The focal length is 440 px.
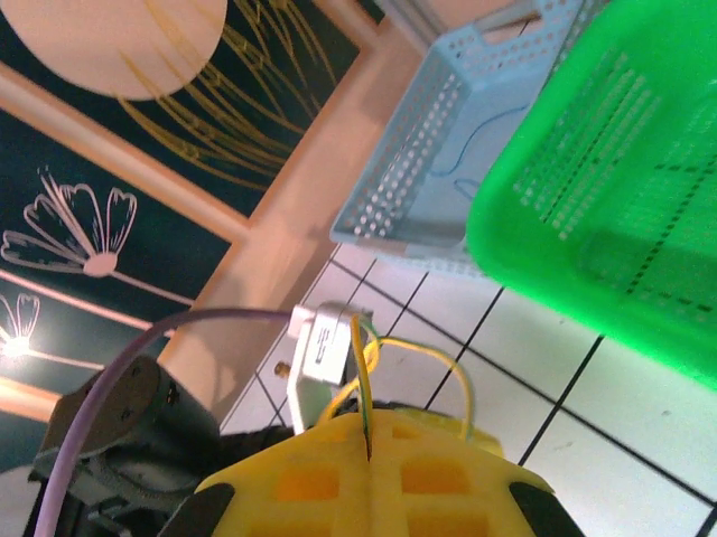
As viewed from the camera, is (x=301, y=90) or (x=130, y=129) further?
(x=301, y=90)

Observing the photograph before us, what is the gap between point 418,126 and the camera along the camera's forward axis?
549 mm

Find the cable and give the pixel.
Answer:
(448, 358)

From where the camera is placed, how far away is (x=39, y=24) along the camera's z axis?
493mm

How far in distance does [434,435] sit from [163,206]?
24.02 inches

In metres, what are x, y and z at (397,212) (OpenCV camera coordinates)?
(0.048, -0.076, 0.548)

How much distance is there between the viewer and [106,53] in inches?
20.79

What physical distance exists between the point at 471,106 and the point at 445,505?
1.885 feet

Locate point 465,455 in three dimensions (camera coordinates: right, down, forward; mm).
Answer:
(17, 29, 70)

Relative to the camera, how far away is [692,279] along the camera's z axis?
0.928 feet

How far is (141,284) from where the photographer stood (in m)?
0.62

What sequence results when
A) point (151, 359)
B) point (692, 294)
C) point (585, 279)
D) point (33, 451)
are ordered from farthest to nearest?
1. point (33, 451)
2. point (585, 279)
3. point (692, 294)
4. point (151, 359)

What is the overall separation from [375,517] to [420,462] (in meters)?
0.02

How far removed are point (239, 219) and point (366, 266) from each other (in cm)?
21.8

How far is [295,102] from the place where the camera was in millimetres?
645

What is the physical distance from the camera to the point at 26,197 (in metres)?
0.53

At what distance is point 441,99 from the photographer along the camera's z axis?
56.1 cm
